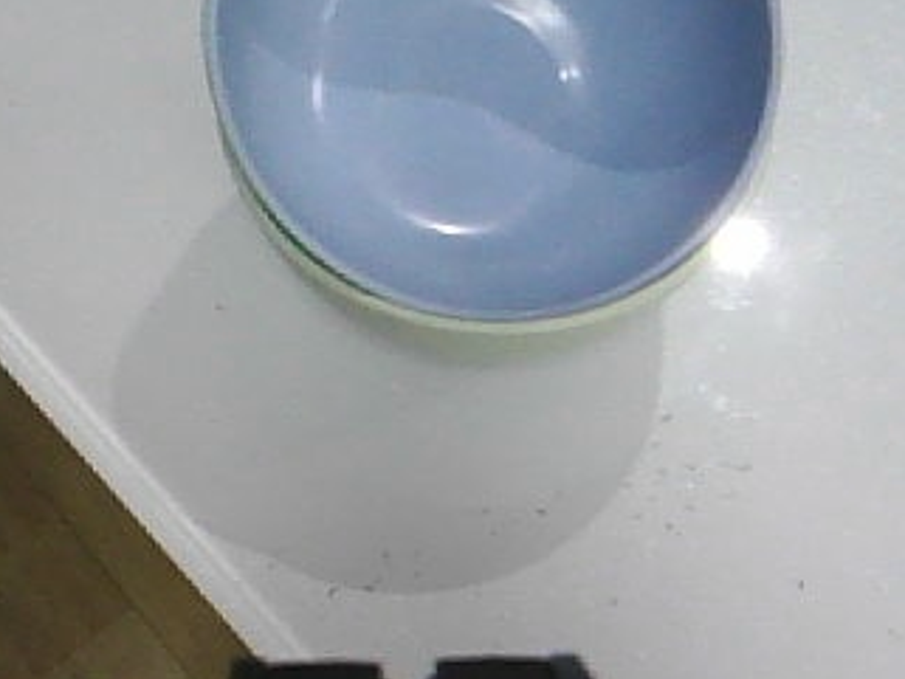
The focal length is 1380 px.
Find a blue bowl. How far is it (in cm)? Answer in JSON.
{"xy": [489, 7], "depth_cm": 37.7}
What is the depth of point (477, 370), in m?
0.371
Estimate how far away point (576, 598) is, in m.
0.346
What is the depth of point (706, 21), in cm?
34.8
